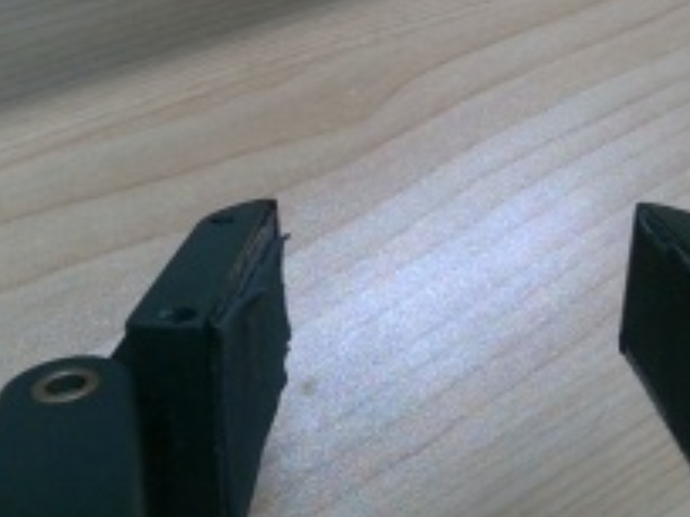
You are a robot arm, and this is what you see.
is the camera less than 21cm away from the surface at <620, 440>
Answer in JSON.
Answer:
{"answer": true}
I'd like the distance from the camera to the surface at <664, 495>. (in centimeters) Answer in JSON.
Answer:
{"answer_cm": 13.1}
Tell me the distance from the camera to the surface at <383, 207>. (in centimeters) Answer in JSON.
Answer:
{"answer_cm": 15.4}
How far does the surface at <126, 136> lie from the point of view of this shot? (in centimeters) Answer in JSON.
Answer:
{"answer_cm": 15.4}
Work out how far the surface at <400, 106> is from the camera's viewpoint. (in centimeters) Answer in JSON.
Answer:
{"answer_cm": 16.7}
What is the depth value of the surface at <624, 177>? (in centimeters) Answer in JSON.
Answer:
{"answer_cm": 16.6}
